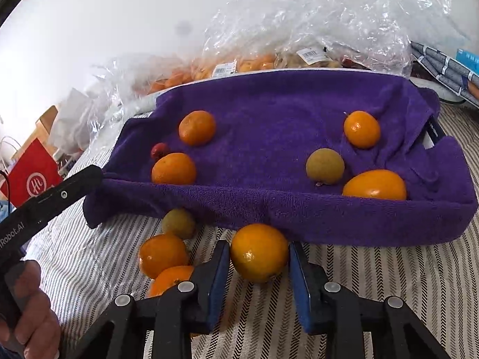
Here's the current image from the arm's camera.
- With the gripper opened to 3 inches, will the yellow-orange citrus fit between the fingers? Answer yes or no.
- Yes
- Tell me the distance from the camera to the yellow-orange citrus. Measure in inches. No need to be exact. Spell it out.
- Four inches
